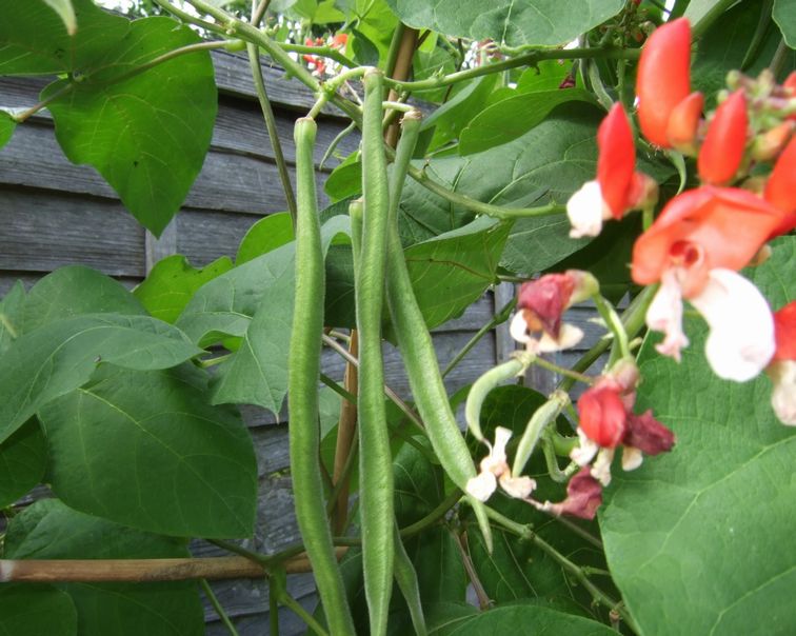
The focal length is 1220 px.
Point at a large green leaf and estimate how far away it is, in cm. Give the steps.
Location: (152, 454)
Edges: (40, 412), (255, 492)
Apparent span = sqrt((255 - 40)**2 + (492 - 412)**2) = 229 px
Actual span ~ 11.2 cm
Depth = focal length * actual span / apparent span = 1220 * 11.2 / 229 = 59.7 cm
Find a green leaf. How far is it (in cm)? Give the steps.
Location: (143, 119)
Edges: (135, 216), (152, 18)
Apparent span = sqrt((152 - 135)**2 + (216 - 18)**2) = 199 px
Actual span ~ 11.9 cm
Depth = focal length * actual span / apparent span = 1220 * 11.9 / 199 = 73.0 cm
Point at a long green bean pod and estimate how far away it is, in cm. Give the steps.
Location: (424, 346)
Edges: (405, 116), (491, 549)
Apparent span = sqrt((491 - 405)**2 + (549 - 116)**2) = 441 px
Actual span ~ 17.3 cm
Depth = focal length * actual span / apparent span = 1220 * 17.3 / 441 = 47.9 cm
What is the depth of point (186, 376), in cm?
61.0
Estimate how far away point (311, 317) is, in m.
0.488
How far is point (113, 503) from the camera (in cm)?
58.8
